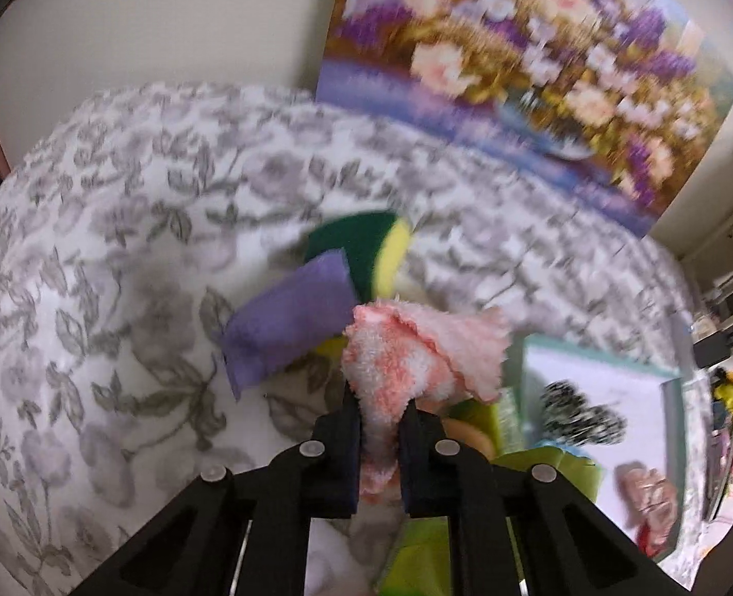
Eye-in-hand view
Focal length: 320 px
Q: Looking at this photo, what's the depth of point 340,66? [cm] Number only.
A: 33
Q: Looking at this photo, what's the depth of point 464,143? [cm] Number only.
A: 38
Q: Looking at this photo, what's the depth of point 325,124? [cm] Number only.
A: 35
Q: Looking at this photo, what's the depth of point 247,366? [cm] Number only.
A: 18
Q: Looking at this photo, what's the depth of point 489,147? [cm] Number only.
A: 38
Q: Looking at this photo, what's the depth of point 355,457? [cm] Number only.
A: 8
